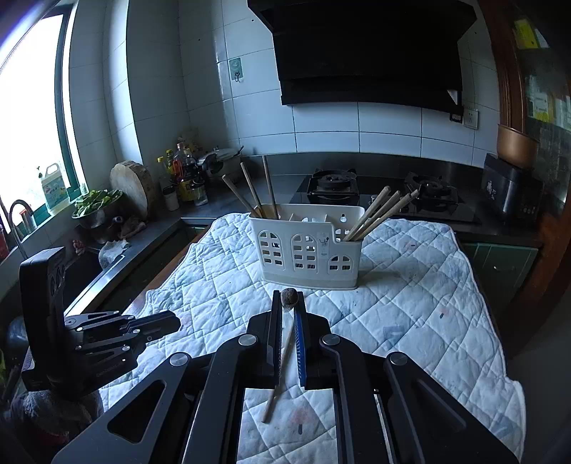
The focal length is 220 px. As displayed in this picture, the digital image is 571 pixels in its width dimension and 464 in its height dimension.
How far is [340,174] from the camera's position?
36.05 inches

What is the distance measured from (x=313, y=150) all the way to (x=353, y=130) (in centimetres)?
23.5

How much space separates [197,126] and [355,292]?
4.233 ft

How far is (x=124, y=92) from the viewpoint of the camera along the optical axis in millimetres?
664

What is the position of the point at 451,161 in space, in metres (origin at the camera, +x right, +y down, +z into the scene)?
(0.876, -0.427, 0.844)

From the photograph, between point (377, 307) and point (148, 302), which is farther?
point (148, 302)

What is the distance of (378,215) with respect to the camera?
27.4cm

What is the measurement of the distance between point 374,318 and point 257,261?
11.18 inches

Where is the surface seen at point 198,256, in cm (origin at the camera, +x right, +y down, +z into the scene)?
(-22.6, 3.4, 55.0)

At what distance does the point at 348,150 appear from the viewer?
101.6cm

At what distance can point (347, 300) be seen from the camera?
373 mm

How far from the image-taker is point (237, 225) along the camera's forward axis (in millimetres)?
660

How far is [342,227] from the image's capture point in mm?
390

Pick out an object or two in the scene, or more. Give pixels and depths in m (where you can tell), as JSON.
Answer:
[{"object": "holder", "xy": [308, 247], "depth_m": 0.367}, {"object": "chopstick", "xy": [287, 353]}]

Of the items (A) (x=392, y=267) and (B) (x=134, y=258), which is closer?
(A) (x=392, y=267)

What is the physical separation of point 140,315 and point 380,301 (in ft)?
1.625

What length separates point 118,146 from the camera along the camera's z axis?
0.854 meters

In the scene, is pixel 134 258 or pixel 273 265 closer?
pixel 273 265
